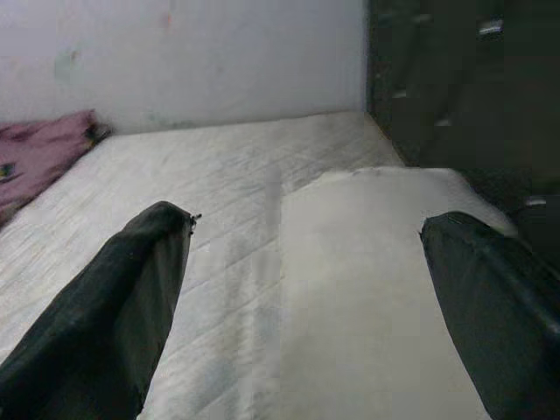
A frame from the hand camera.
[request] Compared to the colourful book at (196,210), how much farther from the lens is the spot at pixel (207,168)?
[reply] I can't find the colourful book in this picture.
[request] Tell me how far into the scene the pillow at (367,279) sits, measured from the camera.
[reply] 378 millimetres
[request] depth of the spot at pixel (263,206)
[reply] 834 millimetres
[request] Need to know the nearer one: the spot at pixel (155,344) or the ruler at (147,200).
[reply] This photo doesn't show any ruler.
